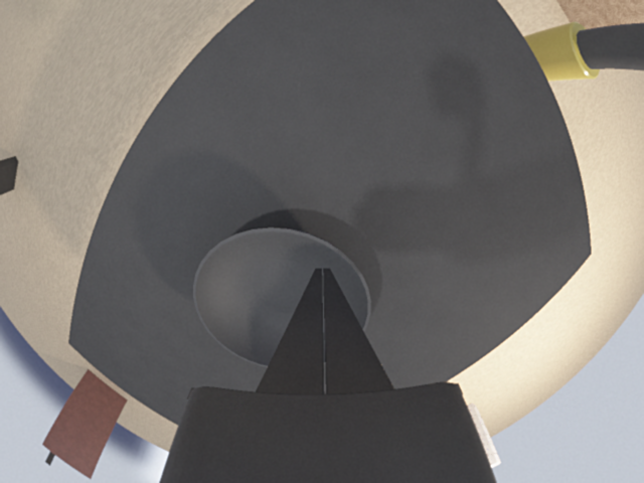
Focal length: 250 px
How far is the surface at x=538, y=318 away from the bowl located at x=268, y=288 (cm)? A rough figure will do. Roughly 206 cm.
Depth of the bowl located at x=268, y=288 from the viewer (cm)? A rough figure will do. Somewhere near 28 cm.
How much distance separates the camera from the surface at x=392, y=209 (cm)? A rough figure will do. 25 cm from the camera.
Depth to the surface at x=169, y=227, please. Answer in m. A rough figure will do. Somewhere near 0.26 m.
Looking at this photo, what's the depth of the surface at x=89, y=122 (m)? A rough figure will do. 0.77 m, roughly.
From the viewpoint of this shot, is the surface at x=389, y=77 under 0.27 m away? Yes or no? Yes
